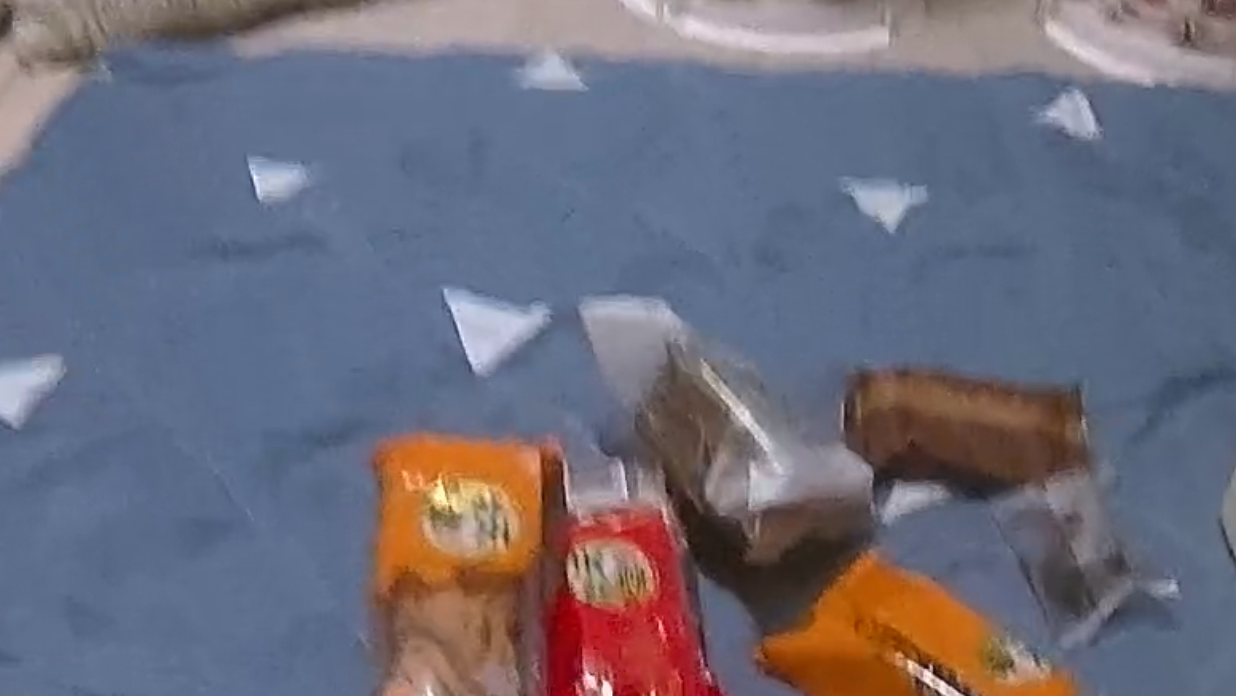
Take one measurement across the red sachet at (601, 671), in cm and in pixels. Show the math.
True size: about 4.5 cm
Edges: (544, 692), (703, 634)
Size in the image = sqrt((703 - 544)^2 + (692 - 634)^2) = 169 px
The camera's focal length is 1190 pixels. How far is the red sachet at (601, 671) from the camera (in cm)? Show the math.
Distance from the camera = focal length * true size / size in the image = 1190 * 4.5 / 169 = 31.7 cm
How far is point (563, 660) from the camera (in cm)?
30.7
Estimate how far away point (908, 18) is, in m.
0.69
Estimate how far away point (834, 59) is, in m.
0.66
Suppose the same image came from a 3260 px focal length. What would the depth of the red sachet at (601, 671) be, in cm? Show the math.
Distance from the camera = focal length * true size / size in the image = 3260 * 4.5 / 169 = 86.8 cm
